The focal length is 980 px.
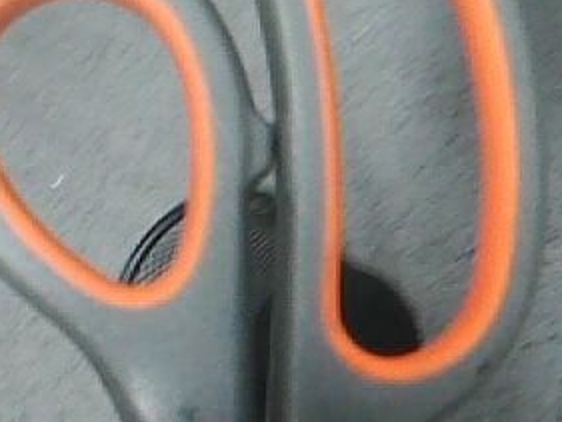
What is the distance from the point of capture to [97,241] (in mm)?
488

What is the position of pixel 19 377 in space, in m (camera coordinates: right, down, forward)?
(-0.129, 0.082, 0.482)

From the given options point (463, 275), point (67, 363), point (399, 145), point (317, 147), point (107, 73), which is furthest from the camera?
point (107, 73)

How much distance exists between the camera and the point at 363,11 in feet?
1.518

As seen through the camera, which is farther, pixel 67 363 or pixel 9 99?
pixel 9 99

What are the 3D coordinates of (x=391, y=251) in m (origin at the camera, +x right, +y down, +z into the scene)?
(0.046, 0.017, 0.417)

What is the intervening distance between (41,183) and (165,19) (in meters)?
0.420

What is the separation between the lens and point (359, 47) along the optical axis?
0.457 m

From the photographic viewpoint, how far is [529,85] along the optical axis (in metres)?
0.118

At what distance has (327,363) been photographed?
11.0cm

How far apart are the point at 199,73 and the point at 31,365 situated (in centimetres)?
39.8

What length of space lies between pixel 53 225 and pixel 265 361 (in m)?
0.404

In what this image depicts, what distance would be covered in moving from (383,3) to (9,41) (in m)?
0.223

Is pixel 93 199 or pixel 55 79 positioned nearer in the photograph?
pixel 93 199

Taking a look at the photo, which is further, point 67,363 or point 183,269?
point 67,363

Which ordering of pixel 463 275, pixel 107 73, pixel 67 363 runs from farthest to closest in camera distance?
pixel 107 73 > pixel 67 363 > pixel 463 275

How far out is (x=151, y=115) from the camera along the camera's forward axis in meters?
0.498

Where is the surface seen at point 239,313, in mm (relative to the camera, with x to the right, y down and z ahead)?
(-5, 12, 113)

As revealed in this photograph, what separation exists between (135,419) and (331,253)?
0.095 feet

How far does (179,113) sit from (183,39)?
0.383 metres

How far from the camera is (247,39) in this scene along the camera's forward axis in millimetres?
488

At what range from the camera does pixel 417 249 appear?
1.350 feet

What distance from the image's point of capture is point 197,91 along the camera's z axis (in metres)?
0.111
